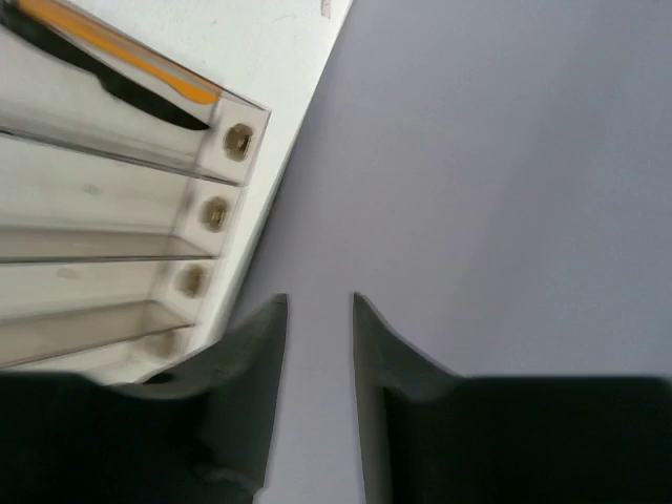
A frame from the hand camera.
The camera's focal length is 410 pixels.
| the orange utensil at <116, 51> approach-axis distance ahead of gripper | 24.4 centimeters |
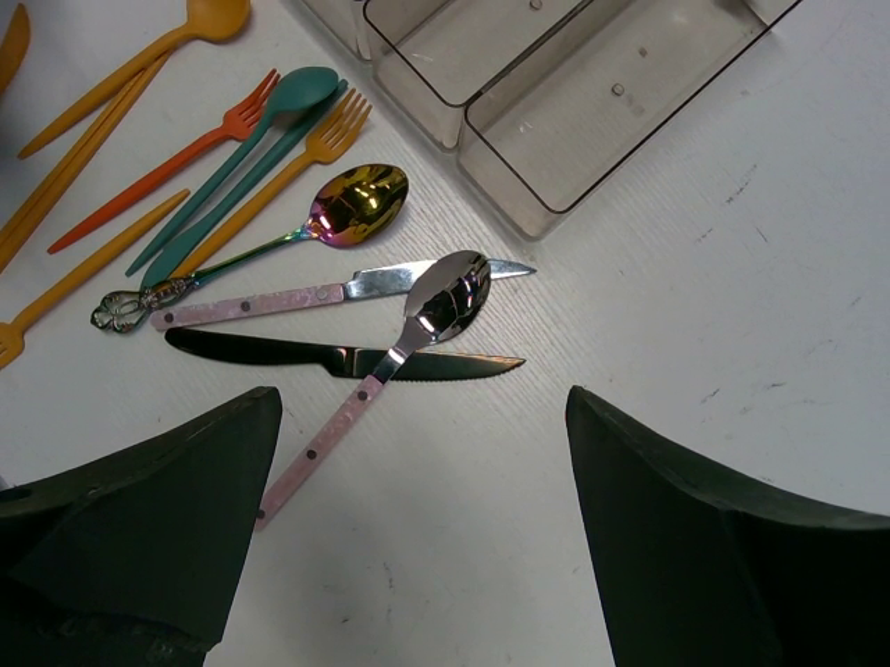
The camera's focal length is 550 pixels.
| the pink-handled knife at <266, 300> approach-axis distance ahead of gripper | 14.7 centimeters |
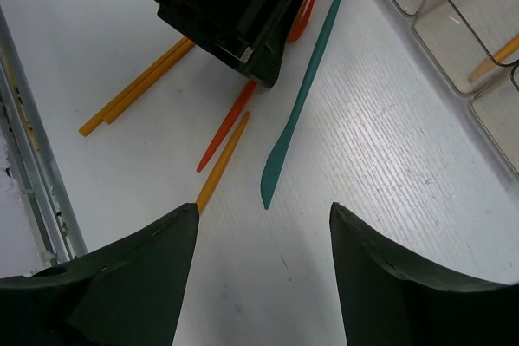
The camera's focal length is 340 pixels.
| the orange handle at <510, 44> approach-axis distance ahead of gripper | 15.9 centimeters |
